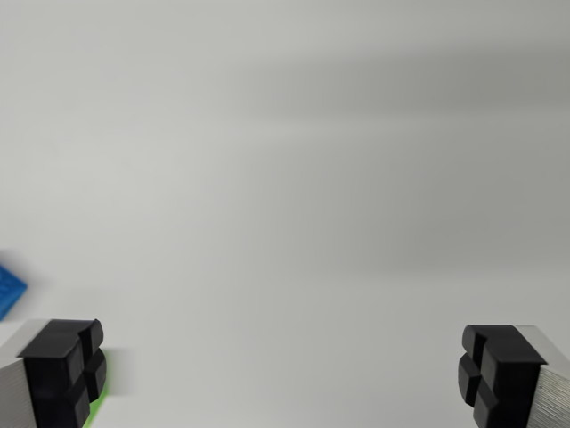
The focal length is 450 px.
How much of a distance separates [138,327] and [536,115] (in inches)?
17.31

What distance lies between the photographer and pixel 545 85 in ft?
1.370

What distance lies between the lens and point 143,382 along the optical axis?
47.8cm

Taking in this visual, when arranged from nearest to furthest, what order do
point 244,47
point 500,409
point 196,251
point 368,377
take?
1. point 500,409
2. point 244,47
3. point 196,251
4. point 368,377

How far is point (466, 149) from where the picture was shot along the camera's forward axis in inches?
16.92

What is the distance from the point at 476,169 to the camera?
1.425 feet

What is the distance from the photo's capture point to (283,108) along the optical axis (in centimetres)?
41.7

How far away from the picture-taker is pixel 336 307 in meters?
0.464

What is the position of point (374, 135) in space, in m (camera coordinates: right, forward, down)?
(0.078, 0.425, -0.076)

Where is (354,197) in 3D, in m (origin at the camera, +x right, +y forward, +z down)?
(0.061, 0.438, -0.018)

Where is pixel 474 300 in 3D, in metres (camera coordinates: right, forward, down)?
(0.187, 0.465, 0.087)

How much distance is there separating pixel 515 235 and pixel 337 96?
0.734 ft

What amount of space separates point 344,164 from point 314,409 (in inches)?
10.49

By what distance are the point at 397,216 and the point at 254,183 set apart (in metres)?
0.144

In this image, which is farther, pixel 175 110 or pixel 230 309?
pixel 230 309

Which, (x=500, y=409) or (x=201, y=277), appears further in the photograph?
(x=201, y=277)

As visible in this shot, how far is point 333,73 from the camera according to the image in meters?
0.411

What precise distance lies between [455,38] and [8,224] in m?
0.452

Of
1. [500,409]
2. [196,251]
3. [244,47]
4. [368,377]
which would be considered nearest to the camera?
[500,409]

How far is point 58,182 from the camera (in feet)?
1.407

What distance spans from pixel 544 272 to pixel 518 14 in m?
0.249

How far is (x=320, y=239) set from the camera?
44.7cm

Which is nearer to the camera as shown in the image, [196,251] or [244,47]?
[244,47]
